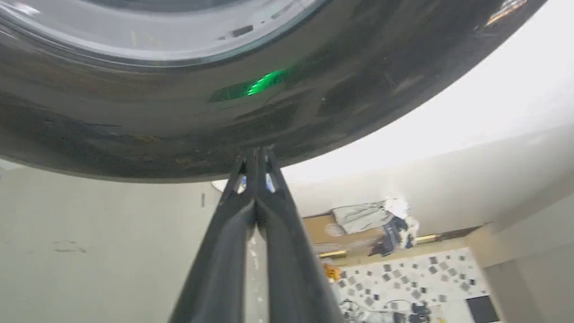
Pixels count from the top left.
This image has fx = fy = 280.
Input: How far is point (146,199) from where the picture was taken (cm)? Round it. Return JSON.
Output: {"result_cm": 80}
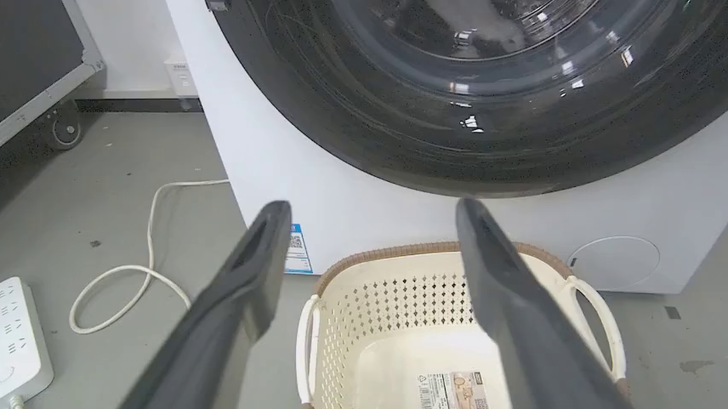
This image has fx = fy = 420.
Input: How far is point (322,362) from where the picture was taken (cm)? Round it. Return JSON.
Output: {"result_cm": 47}
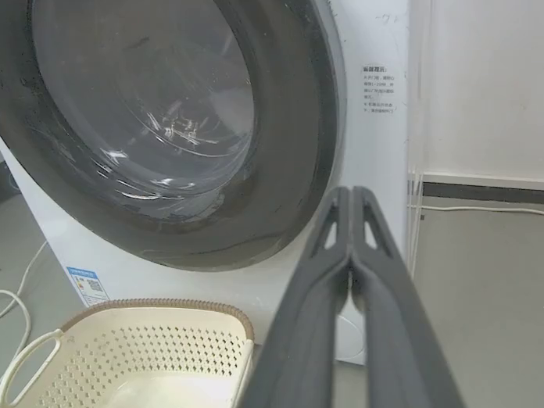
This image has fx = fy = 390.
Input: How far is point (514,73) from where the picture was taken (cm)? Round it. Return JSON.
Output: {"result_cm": 73}
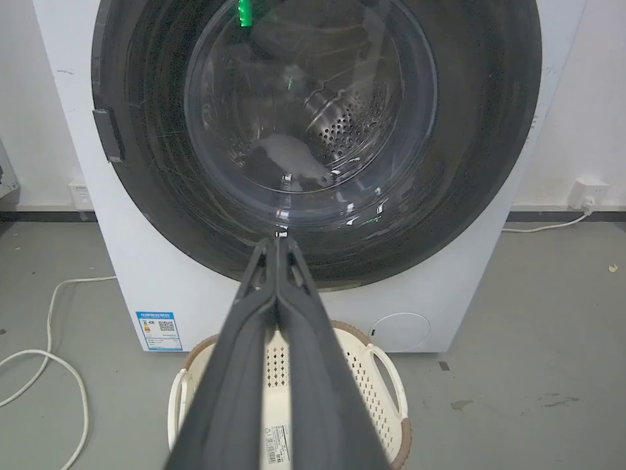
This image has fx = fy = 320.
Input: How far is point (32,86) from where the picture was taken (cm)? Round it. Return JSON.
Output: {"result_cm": 82}
